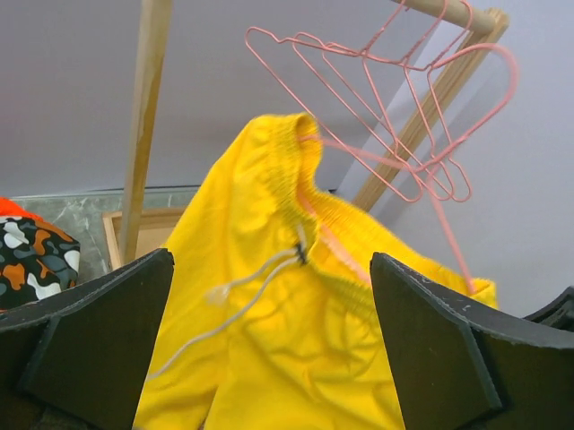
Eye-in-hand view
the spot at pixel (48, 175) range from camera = 684 millimeters
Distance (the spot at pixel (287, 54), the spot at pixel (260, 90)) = 96 millimeters
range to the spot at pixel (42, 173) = 676 millimeters
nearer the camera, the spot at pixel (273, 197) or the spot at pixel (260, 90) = the spot at pixel (273, 197)
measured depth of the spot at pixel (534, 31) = 625 millimeters
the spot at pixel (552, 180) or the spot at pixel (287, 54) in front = the spot at pixel (552, 180)
